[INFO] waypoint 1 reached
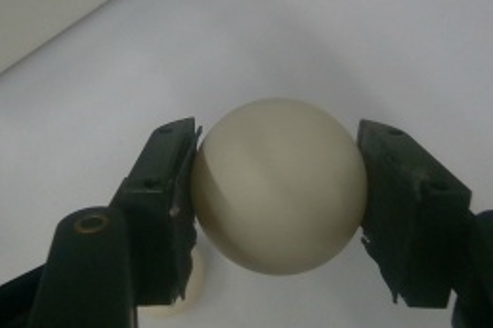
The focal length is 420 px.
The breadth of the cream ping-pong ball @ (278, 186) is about 0.038 metres.
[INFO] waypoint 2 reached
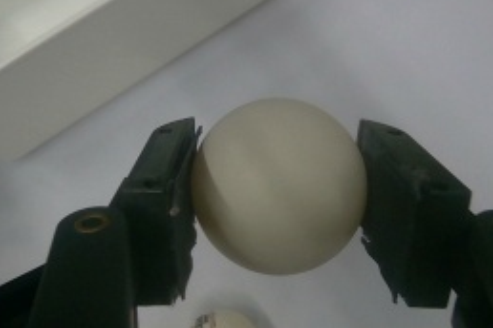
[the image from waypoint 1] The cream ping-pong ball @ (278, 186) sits 0.086 metres from the camera.
